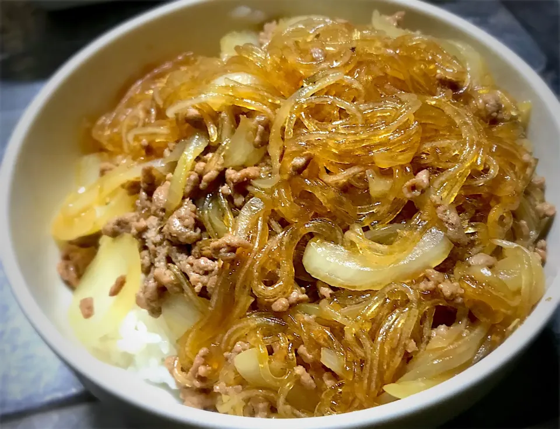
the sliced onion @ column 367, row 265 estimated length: 4 cm
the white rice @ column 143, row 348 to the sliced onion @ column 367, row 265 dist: 8 cm
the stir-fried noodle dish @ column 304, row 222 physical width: 14 cm
